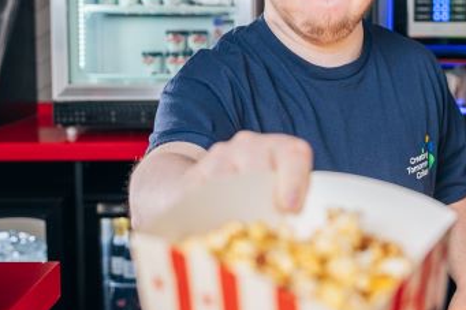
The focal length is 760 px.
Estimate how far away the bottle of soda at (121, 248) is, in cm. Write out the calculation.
Opposite edges: (119, 217), (124, 279)
Real size ≈ 21.7 cm
Apparent size = √((124 − 119)² + (279 − 217)²) = 62 px
Distance = focal length × real size ÷ apparent size = 760 × 21.7 ÷ 62 = 266.0 cm
